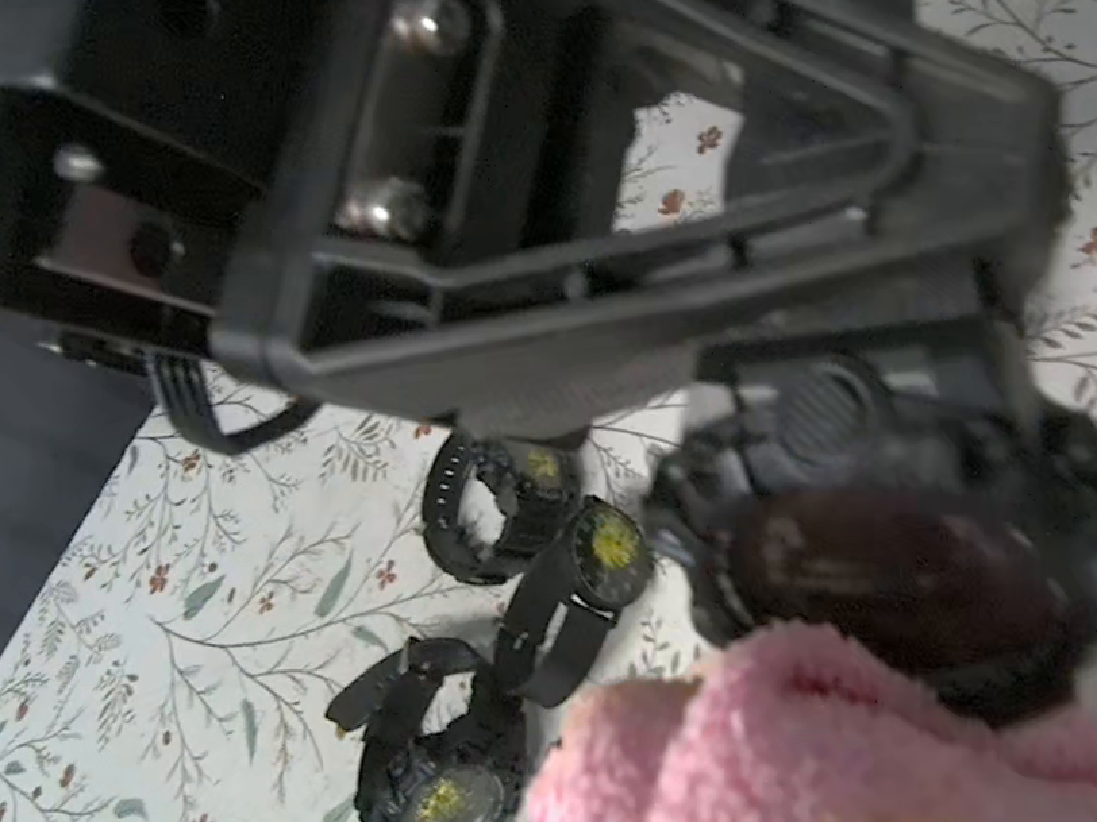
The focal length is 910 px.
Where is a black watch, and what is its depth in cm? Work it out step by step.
Location: (588, 574)
Edges: (525, 575), (608, 633)
Size in the image = sqrt((608 - 525)^2 + (633 - 575)^2) = 101 px
Actual size ≈ 4.3 cm
Distance = focal length * actual size / size in the image = 910 * 4.3 / 101 = 38.7 cm
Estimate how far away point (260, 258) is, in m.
0.104
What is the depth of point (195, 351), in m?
0.114
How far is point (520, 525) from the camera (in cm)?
38.7
